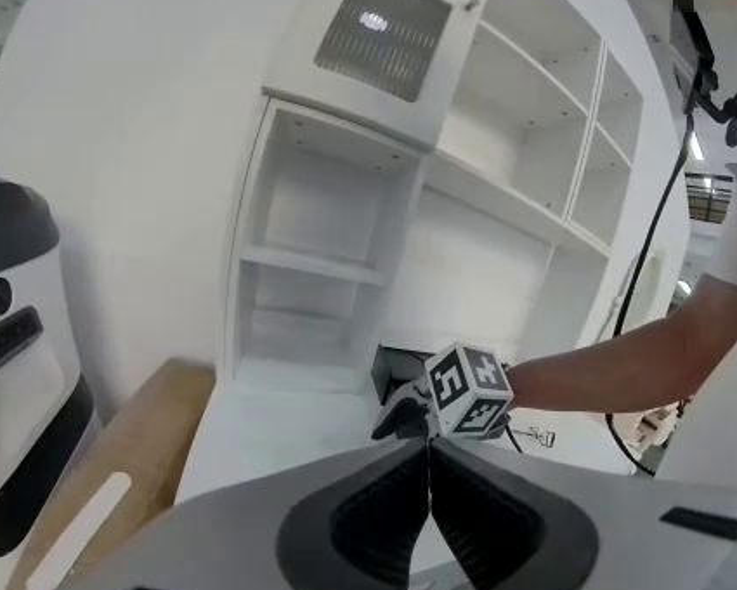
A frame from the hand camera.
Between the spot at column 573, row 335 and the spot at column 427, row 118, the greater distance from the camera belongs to the spot at column 573, row 335.
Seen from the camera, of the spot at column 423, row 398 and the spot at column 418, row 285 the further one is the spot at column 418, row 285.
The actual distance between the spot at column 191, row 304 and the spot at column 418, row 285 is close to 61.8 cm.
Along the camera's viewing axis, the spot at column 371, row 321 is 53.3 cm out.
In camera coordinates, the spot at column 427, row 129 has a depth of 40.1 cm.
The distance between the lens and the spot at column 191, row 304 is 64.0 cm.
